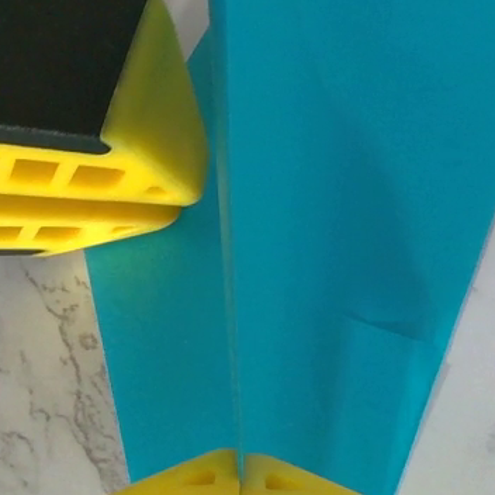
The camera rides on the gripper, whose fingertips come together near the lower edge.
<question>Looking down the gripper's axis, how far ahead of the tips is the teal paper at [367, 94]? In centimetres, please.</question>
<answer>Around 7.6 centimetres to go.</answer>
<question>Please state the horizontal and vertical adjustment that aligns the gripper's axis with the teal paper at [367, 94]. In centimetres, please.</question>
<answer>3.1 centimetres right and 5.3 centimetres up to line up with the teal paper at [367, 94].</answer>
